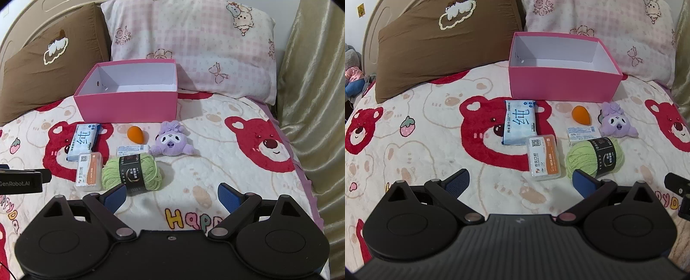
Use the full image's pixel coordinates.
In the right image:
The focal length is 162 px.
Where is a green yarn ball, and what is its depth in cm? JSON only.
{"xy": [595, 158], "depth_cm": 25.9}
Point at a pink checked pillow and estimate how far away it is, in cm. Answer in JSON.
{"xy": [614, 36], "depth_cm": 41.9}
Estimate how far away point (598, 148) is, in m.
0.266
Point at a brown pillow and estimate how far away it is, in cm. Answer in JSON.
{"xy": [442, 45], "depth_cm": 43.8}
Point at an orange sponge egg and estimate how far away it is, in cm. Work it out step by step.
Location: (580, 115)
Edge pixels: (576, 105), (585, 125)
Span in the image = √((585 − 576)² + (125 − 105)²) = 22 px
Actual span ≈ 5.2 cm
Distance from the camera = focal length × actual span / span in the image = 162 × 5.2 / 22 = 38.3 cm
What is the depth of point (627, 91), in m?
0.437
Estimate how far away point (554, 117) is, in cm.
39.7
